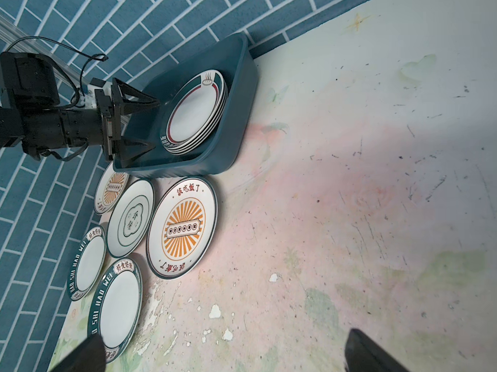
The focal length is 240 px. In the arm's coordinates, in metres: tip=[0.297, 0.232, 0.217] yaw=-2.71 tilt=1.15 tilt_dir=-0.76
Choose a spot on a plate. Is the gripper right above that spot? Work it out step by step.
Plate: at (184, 220)
Where the gripper would land: (355, 353)
Gap right in the picture ≈ -0.240 m
Gap up in the picture ≈ 0.208 m
Picture right, in the arm's axes = (cos(yaw), sin(yaw)) = (cos(-2.71), sin(-2.71)) = (-0.908, -0.418)
Picture up, in the arm's axes = (-sin(yaw), cos(yaw)) = (0.418, -0.908)
Move = gap right × picture right + gap up × picture up = -0.240 × (-0.908, -0.418) + 0.208 × (0.418, -0.908) = (0.305, -0.089) m
Goal = tip + move = (0.297, 0.232) + (0.305, -0.089) = (0.602, 0.143) m
Distance to move = √(0.305² + (-0.089)²) = 0.318 m
Lined up (within 0.02 m)? 0.318 ≥ 0.02, so no
